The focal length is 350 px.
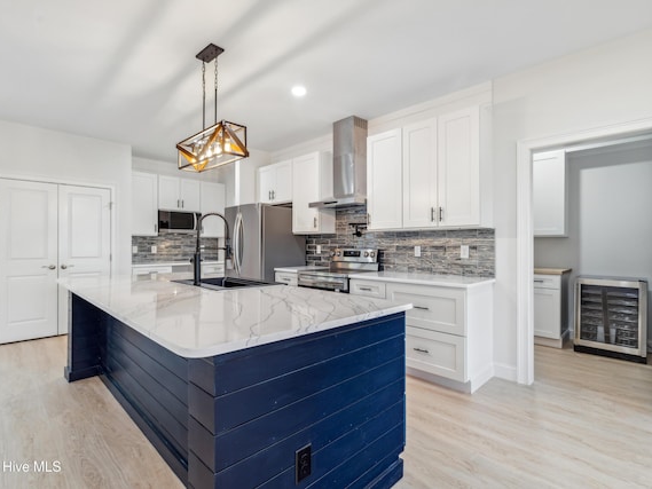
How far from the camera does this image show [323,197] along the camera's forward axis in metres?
4.18

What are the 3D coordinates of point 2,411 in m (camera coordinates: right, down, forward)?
(-2.17, 1.12, 2.36)

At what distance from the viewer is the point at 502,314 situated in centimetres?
300

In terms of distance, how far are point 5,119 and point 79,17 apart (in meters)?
2.68

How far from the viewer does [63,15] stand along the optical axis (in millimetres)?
2130

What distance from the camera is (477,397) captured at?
2611 mm

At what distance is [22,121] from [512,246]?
5264 mm

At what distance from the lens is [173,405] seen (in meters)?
1.76

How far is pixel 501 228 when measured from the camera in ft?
9.90

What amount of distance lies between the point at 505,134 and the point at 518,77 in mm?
458

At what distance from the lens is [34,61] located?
8.69 feet

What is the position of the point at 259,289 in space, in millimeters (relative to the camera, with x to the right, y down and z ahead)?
(-411, 276, 2180)

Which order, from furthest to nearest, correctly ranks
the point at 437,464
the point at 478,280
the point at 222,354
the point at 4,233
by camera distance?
1. the point at 4,233
2. the point at 478,280
3. the point at 437,464
4. the point at 222,354

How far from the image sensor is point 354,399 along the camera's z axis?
1495mm

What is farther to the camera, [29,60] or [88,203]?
[88,203]

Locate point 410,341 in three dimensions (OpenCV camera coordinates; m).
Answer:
(0.72, 0.82, 2.98)

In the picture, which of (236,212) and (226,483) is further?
(236,212)

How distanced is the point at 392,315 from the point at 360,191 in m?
2.28

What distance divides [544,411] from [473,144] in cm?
202

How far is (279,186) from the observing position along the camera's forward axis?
471 centimetres

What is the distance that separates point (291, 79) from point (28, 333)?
13.7 ft

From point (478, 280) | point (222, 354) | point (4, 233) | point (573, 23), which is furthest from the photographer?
point (4, 233)
